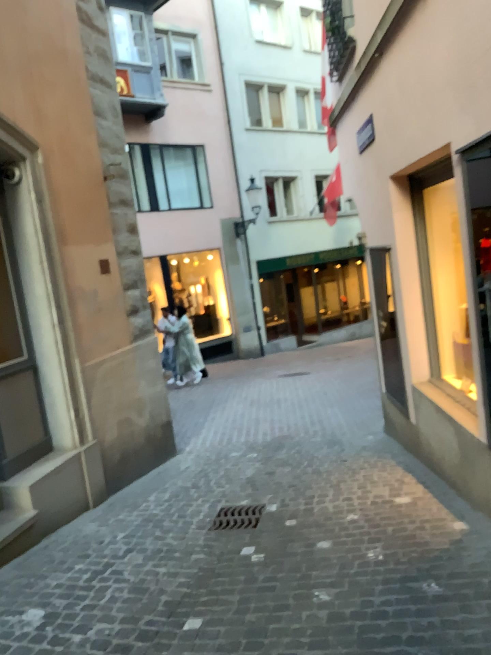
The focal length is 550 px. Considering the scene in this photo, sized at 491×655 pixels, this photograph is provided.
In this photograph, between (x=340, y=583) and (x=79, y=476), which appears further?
(x=79, y=476)

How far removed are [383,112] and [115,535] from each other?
3.75 meters

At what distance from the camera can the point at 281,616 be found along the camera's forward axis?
8.63 ft

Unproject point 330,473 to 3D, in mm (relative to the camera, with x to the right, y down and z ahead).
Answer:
(740, 1323, 4770)

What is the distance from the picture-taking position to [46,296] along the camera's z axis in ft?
14.6

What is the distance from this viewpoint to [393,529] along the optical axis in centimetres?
342

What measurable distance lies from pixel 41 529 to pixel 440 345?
339cm

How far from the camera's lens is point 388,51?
3.96 meters

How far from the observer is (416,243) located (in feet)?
15.2

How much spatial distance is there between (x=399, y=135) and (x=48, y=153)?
2825 mm

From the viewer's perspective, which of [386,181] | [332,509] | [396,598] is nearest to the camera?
[396,598]

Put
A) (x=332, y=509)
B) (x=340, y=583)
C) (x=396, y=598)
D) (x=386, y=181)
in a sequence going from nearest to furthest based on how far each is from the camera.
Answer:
1. (x=396, y=598)
2. (x=340, y=583)
3. (x=332, y=509)
4. (x=386, y=181)

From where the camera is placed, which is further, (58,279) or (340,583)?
(58,279)

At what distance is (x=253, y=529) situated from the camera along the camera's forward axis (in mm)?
3832

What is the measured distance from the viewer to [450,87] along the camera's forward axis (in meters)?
2.90

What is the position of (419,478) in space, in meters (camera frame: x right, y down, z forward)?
(1.37, 1.24, 4.31)

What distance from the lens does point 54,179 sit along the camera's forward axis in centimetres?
464

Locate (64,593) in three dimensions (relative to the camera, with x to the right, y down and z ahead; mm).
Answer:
(-1004, 1520, 3068)

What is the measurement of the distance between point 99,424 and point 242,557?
81.1 inches

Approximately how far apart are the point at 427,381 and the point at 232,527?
6.57ft

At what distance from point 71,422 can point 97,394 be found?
40 cm

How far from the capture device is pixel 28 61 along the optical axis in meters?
4.39

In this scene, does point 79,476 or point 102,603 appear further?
point 79,476
